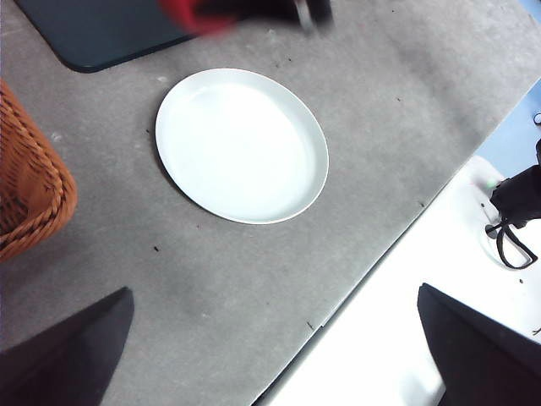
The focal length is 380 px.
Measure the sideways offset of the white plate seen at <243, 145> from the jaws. From here, 3.8 cm left.
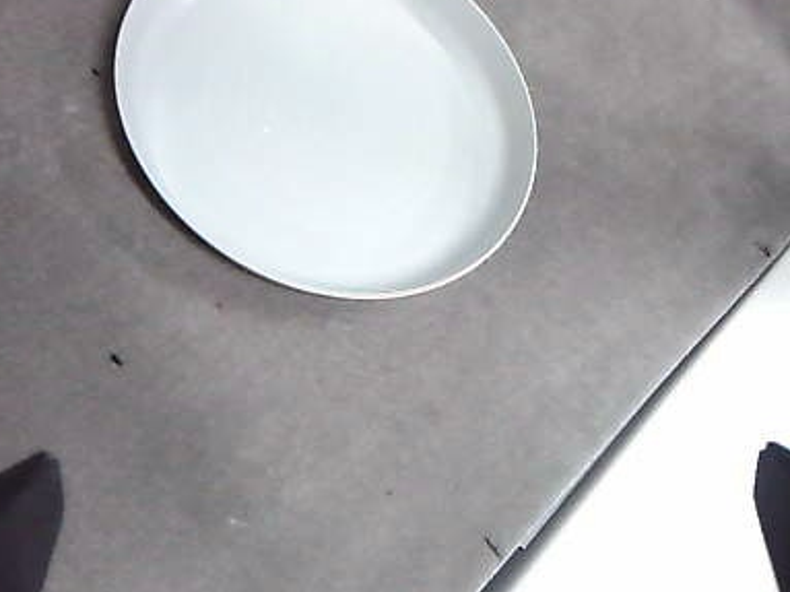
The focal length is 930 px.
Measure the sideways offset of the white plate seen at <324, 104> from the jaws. From here, 4.0 cm left.
